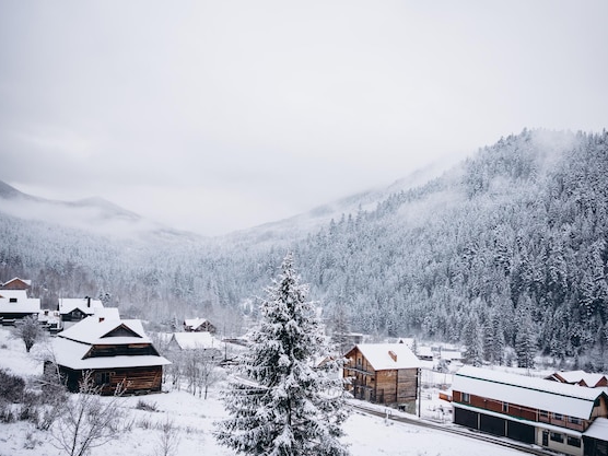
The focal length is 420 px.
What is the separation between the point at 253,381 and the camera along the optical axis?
1470 cm

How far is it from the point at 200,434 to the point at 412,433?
21.7m

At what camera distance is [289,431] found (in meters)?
13.2

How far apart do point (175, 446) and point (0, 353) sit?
36.7m

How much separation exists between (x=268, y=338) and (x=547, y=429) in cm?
4303

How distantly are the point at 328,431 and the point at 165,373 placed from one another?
49348 millimetres

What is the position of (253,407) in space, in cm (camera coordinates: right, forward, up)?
(-166, 1397, -595)

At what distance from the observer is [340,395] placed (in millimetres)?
14392

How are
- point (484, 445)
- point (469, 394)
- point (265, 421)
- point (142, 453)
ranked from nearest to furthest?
point (265, 421), point (142, 453), point (484, 445), point (469, 394)

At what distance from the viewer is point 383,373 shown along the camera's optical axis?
5671 cm

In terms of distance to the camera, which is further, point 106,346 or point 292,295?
point 106,346

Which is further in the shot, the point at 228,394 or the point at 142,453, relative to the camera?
the point at 142,453

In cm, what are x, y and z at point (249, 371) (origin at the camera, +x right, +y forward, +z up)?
(-182, 1439, -490)

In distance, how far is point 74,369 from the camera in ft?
125

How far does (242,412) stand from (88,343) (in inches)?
1326

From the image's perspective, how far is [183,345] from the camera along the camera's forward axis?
7831 cm

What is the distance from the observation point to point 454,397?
168 ft

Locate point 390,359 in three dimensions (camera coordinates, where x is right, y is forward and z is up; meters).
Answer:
(12.31, 59.16, -18.70)

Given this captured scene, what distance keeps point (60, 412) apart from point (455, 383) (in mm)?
44761

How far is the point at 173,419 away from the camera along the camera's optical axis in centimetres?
2748

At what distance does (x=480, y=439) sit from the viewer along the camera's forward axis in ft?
140

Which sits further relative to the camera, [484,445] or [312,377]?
[484,445]

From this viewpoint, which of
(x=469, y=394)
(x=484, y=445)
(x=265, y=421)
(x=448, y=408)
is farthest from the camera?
(x=448, y=408)
